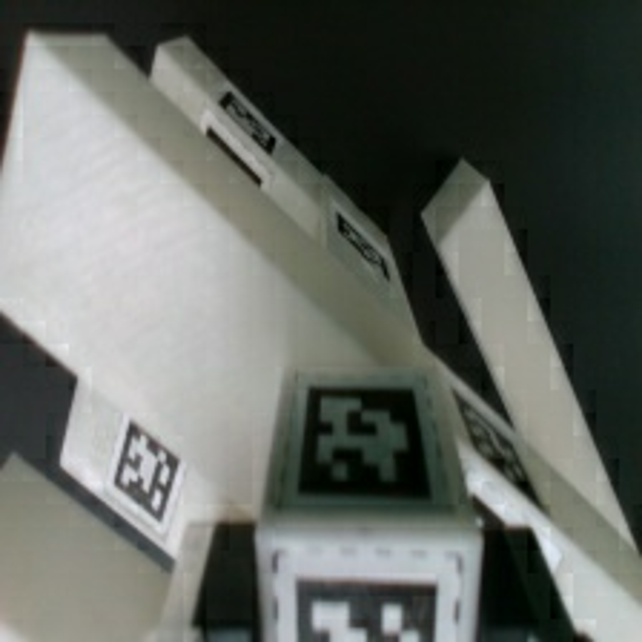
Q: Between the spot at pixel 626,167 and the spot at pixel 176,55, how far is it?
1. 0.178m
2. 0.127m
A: 1. 0.178m
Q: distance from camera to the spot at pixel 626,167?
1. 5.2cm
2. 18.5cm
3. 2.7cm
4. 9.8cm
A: 2. 18.5cm
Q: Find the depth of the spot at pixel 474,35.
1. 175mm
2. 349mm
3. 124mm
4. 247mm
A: 1. 175mm
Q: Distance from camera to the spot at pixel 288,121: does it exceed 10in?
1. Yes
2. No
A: 2. No
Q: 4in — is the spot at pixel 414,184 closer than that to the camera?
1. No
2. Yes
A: 1. No
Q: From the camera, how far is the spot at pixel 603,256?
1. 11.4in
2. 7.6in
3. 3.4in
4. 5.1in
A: 2. 7.6in
